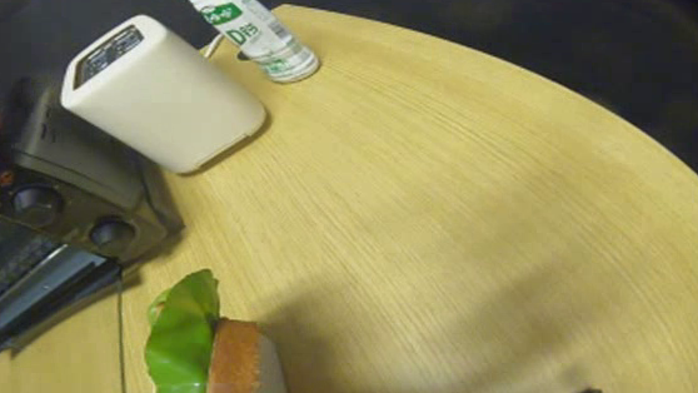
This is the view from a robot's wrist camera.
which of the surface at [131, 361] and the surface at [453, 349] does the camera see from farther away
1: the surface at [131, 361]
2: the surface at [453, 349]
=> 1
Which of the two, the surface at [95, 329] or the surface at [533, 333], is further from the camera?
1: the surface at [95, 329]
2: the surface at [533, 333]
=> 1
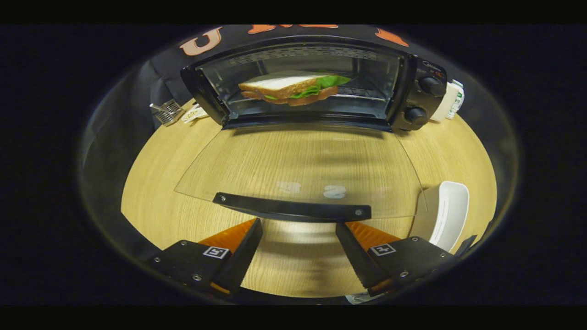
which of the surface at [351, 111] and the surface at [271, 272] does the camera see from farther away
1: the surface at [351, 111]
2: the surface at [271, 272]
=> 1
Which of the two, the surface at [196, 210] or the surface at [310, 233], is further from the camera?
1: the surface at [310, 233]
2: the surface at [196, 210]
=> 2
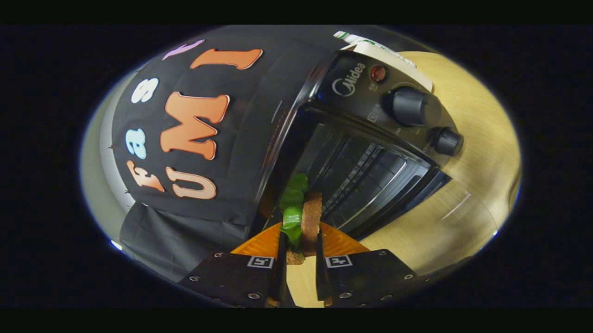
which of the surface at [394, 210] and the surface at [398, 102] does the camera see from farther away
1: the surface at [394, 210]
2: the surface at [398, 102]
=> 1
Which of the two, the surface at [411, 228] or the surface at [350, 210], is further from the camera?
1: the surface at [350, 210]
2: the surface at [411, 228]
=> 1
